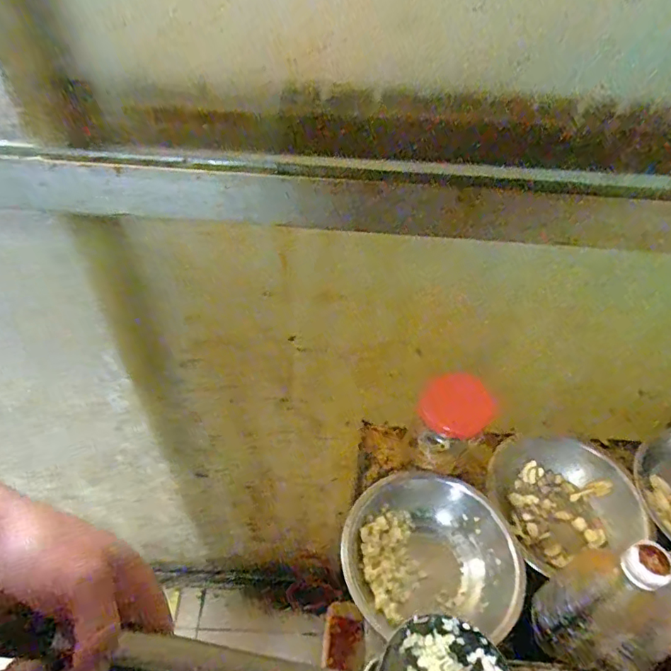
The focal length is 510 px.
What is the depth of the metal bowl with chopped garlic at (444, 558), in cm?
56.4
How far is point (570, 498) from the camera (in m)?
0.620
